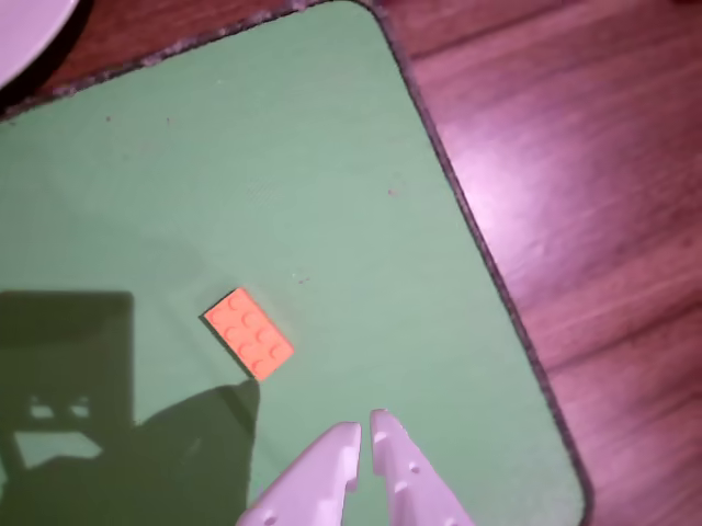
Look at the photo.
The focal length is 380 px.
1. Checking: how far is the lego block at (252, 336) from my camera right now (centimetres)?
approx. 15.4 cm
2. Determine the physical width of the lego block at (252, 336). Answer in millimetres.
approx. 19 mm
